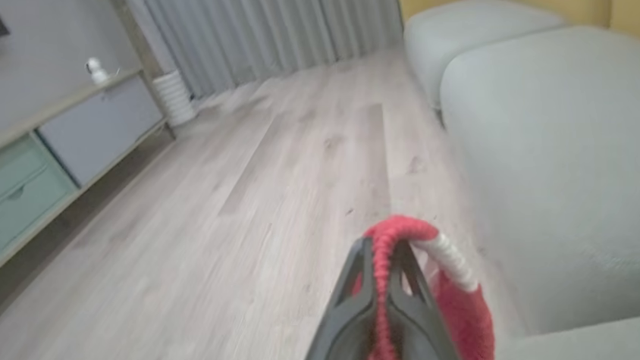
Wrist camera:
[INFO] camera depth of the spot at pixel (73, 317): 133 cm.
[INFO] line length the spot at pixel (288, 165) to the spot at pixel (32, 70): 162 cm.
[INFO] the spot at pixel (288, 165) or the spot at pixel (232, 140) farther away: The spot at pixel (232, 140).
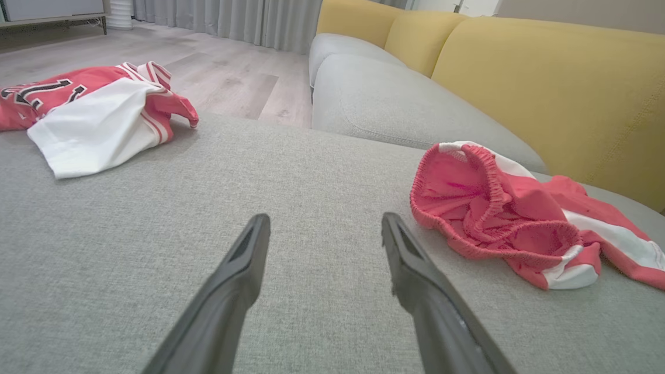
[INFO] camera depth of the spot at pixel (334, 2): 253 cm.
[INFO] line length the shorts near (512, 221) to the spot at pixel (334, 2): 281 cm.
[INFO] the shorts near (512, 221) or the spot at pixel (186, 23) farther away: The spot at pixel (186, 23).
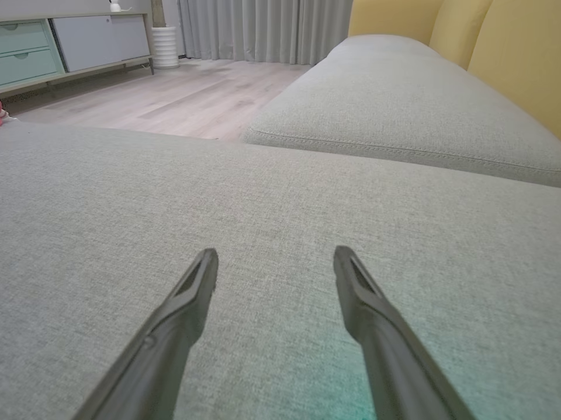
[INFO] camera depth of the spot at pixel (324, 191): 22 cm.
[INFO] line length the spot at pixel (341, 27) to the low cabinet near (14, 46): 285 cm.
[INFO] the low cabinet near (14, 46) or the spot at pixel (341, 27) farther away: The spot at pixel (341, 27).
